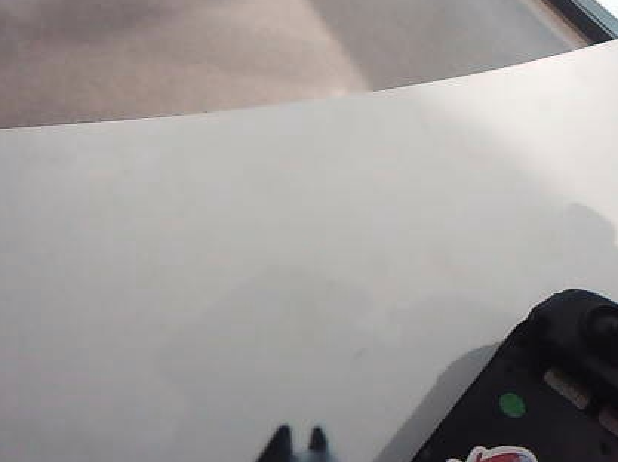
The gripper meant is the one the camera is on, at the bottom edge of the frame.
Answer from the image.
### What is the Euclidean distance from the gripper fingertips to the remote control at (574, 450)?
Around 8.1 inches to the remote control at (574, 450).

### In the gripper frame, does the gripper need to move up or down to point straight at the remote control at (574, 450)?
You'd move down.

